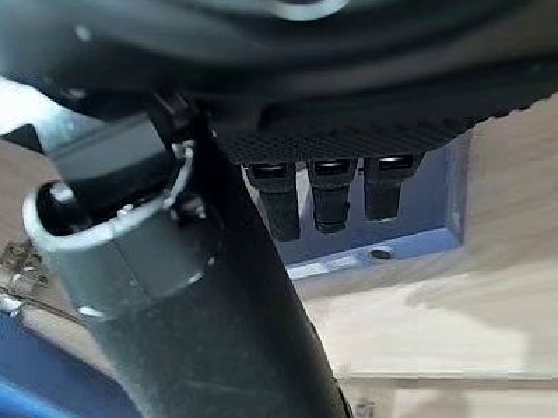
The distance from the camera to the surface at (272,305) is 7 centimeters.
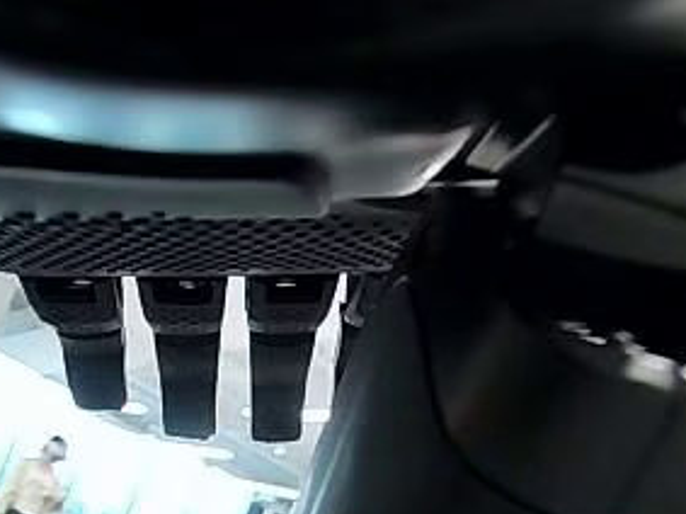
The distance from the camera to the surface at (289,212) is 7 centimeters.
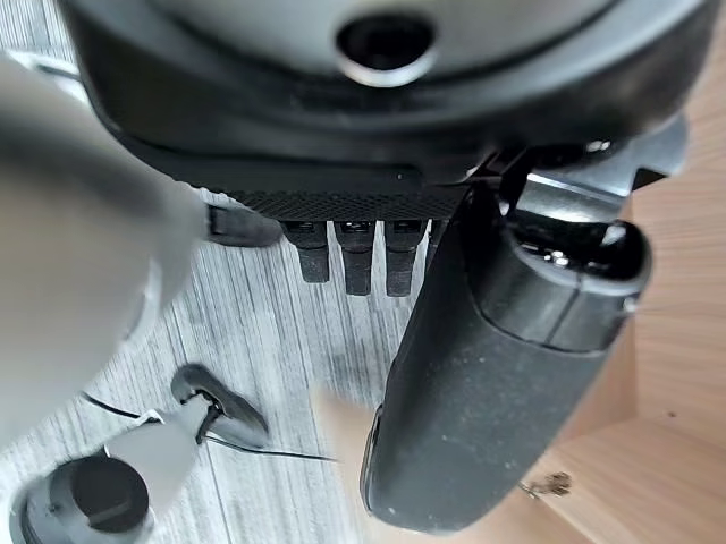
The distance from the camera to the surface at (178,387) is 57 centimeters.
